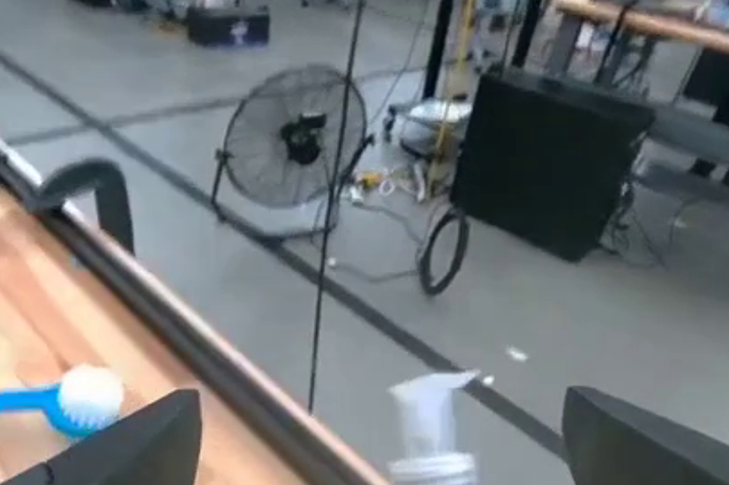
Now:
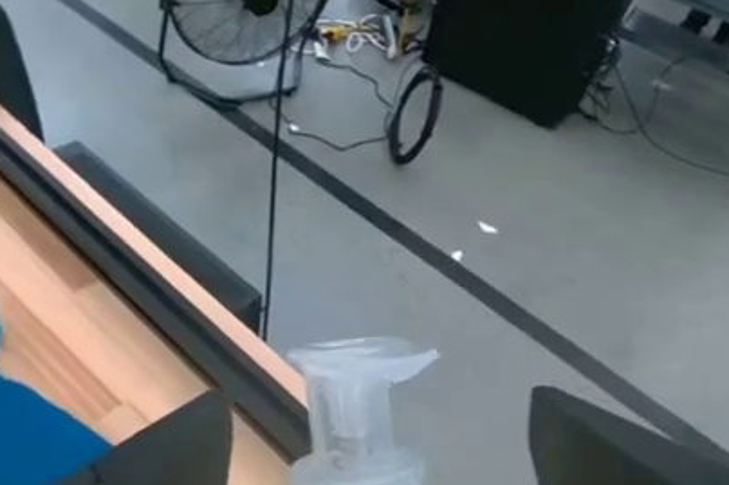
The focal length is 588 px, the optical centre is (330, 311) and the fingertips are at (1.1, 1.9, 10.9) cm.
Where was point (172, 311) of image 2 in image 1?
[256, 402]
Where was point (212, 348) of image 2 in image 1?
[290, 434]
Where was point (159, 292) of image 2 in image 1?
[245, 387]
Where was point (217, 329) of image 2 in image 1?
[293, 418]
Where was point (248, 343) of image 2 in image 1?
[321, 432]
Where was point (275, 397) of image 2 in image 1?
[345, 476]
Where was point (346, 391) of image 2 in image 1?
[423, 407]
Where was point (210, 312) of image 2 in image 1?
[287, 404]
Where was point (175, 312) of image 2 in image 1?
[259, 403]
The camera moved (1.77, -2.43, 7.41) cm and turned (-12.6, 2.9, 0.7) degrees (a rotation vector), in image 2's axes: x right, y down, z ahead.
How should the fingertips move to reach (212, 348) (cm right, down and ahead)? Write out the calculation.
In image 1: (290, 434)
Lens distortion: small
Corrected for the turn = (290, 434) rotated by (12.6, -2.9, -0.7) degrees = (262, 304)
Disparity in x = 262 − 212 = 50 px
Pixels from centre = 262 − 330 = -68 px
Depth = (focal length × move right − pixels from centre × move ahead) / disparity = (588 × 1.77 − (-68) × 7.41) / 50 = (1040.76 − (-503.88)) / 50 = 1544.64 / 50 = 30.9 cm
Right of the camera = (x − centre x) × depth / focal length = (212 − 330) × 30.9 / 588 = -6.2 cm
Down from the camera = (y − centre y) × depth / focal length = (348 − 311) × 30.9 / 588 = 1.9 cm
Offset = (right, down, depth) − fingertips = (-6.2, 1.9, 30.9) − (1.1, 1.9, 10.9) = (-7.3, 0.0, 20.0) cm
Is that point where the fingertips would close? no
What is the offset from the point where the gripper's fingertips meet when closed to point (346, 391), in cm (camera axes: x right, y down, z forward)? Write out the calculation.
In image 1: (423, 407)
Lens distortion: small
Corrected for the turn = (423, 407) rotated by (12.6, -2.9, -0.7) degrees = (392, 276)
Disparity in y = 276 − 391 = -115 px
Pixels from centre = 276 − 311 = -35 px
Depth = (focal length × move down − pixels from centre × move ahead) / disparity = (588 × (-2.43) − (-35) × 7.41) / (-115) = (-1428.84 − (-259.35)) / (-115) = -1169.49 / (-115) = 10.2 cm
Right of the camera = (x − centre x) × depth / focal length = (346 − 330) × 10.2 / 588 = 0.3 cm
Down from the camera = (y − centre y) × depth / focal length = (391 − 311) × 10.2 / 588 = 1.4 cm
Offset = (right, down, depth) − fingertips = (0.3, 1.4, 10.2) − (1.1, 1.9, 10.9) = (-0.8, -0.5, -0.7) cm
Is that point where the fingertips would close? yes
